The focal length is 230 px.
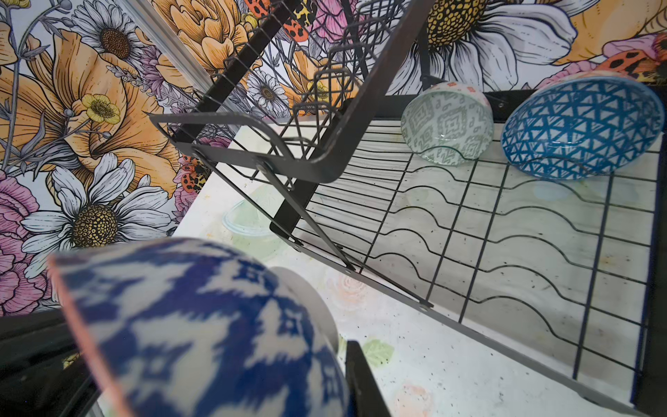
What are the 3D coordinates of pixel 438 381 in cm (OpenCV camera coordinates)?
(12.2, 16.4, 25.6)

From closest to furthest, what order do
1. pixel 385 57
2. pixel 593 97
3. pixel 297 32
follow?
pixel 385 57, pixel 593 97, pixel 297 32

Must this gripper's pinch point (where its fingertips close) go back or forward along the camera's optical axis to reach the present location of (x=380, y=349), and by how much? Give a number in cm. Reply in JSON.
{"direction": "forward", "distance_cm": 19.9}

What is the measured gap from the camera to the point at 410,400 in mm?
259

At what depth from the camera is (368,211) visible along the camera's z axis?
1.210 ft

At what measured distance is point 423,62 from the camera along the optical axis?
0.315 m

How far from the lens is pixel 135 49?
1.817 ft

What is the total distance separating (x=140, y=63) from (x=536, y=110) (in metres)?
0.794

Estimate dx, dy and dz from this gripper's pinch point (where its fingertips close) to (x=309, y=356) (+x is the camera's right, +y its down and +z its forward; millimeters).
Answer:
(-3, -19, -36)

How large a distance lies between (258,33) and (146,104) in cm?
49.0

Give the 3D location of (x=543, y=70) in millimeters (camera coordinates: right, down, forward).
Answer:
(319, -209, 344)

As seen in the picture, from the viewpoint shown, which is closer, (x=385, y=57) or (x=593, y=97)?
(x=385, y=57)

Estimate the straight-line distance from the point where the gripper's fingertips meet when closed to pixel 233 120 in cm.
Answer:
11.6

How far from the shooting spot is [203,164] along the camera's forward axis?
73.0 cm

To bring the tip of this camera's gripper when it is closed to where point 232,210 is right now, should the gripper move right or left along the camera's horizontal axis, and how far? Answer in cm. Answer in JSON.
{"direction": "left", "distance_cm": 22.5}

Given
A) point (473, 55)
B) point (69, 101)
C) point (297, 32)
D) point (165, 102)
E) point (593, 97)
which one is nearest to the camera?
point (593, 97)

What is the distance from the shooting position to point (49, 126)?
1.536ft

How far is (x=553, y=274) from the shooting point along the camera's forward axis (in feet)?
0.779

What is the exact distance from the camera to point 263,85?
612 millimetres

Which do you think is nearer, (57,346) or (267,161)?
(57,346)

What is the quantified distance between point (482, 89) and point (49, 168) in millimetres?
844

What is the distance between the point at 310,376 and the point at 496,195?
0.331m

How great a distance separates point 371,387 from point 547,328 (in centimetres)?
25.7

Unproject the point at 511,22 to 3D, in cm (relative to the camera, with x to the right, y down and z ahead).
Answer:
(24.8, -25.0, 31.4)

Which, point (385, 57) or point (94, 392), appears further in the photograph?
point (385, 57)

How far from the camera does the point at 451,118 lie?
1.140 ft

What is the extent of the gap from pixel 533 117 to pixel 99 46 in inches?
31.94
